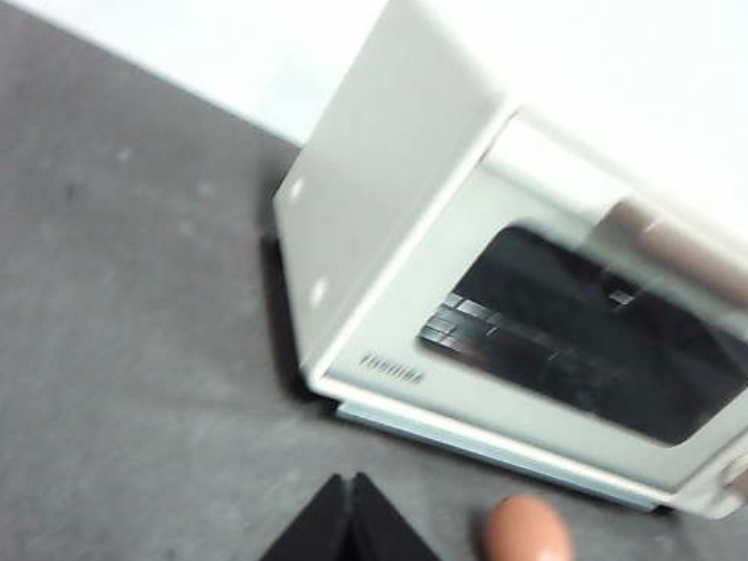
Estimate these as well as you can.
<question>The egg left of the gripper?
a. Yes
b. No</question>
<answer>b</answer>
<question>The egg: how far in front of the fingers, along the direction the hand points?
a. 0.205 m
b. 0.341 m</question>
<answer>a</answer>
<question>by how far is the egg above or below the gripper axis in the wrist cam image
a. 0.169 m up
b. 0.169 m down</question>
<answer>b</answer>
